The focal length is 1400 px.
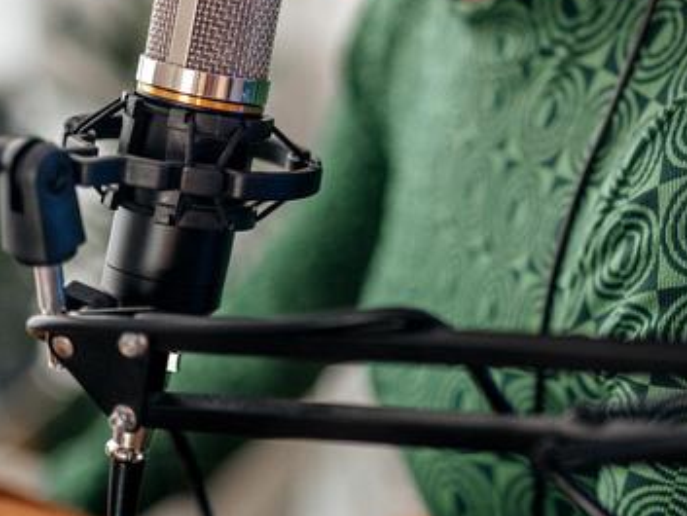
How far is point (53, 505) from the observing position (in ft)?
3.51

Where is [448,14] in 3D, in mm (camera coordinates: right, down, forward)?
(74, -172, 984)

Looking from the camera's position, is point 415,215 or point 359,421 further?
point 415,215

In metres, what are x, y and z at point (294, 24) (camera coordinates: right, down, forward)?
(-0.07, -0.33, 2.01)

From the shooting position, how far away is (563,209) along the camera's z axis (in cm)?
83

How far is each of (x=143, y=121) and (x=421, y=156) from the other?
0.42 meters

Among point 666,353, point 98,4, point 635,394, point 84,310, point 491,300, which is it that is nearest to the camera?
point 666,353

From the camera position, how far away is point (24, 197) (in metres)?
0.55

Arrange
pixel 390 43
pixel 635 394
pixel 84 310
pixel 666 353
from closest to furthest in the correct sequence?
pixel 666 353
pixel 84 310
pixel 635 394
pixel 390 43

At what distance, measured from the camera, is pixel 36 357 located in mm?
2075

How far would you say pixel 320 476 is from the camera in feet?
6.24

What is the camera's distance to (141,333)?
21.4 inches

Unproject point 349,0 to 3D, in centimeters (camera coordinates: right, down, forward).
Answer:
(1, -34, 185)

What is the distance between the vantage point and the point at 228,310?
47.1 inches

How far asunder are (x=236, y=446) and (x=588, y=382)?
0.43 m

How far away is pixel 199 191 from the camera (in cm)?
59

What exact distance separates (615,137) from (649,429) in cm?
35

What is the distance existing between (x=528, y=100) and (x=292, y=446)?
1148 mm

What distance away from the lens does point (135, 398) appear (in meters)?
0.56

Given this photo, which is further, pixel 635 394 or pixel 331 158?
pixel 331 158

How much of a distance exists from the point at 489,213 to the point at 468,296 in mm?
57

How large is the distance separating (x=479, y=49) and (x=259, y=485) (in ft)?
3.63

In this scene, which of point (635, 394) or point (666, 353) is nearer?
point (666, 353)
